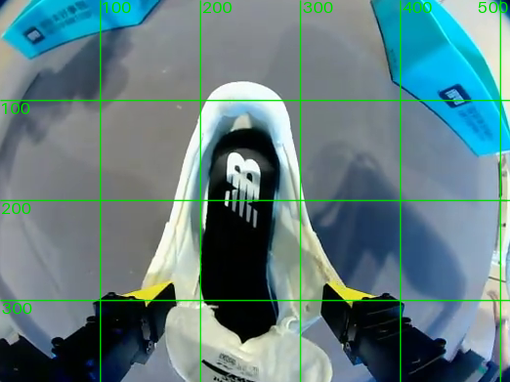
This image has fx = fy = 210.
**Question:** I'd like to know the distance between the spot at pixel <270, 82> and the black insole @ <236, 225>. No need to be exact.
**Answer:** 0.17 metres.

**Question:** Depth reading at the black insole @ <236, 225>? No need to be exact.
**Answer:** 0.17 metres.

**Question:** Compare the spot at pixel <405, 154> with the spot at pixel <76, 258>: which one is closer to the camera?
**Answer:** The spot at pixel <76, 258>.

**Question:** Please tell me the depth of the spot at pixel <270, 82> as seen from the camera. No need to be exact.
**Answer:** 0.22 metres.

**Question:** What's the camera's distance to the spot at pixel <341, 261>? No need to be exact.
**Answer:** 0.22 metres.

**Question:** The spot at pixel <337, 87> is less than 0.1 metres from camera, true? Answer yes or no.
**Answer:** No.

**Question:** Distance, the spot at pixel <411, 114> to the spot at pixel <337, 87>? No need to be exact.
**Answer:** 0.15 metres.

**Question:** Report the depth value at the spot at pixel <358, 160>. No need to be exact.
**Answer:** 0.23 metres.

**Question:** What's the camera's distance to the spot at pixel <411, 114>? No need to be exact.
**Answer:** 0.25 metres.

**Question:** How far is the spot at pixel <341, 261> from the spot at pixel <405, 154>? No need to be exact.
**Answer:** 0.18 metres.

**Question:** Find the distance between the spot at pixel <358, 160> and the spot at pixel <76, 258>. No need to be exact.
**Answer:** 0.37 metres.

